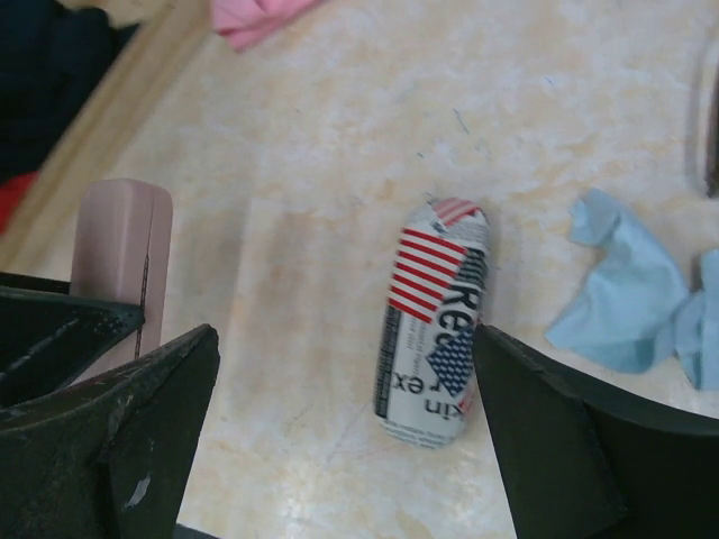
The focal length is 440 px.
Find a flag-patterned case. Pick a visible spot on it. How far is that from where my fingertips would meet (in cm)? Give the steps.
Where the fingertips would meet: pixel (348, 333), depth ≈ 14.9 cm
Flag-patterned case: pixel (433, 327), depth ≈ 26.4 cm
Ahead = object depth - fingertip depth = 26.4 - 14.9 = 11.5 cm
Right of the fingertips ≈ 4.8 cm
Down from the fingertips ≈ 1.2 cm
Total distance = √(ahead² + right² + down²) = √(11.5² + 4.8² + 1.2²) = 12.5 cm
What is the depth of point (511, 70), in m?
0.327
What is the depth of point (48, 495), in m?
0.065
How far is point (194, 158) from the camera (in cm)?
44.2
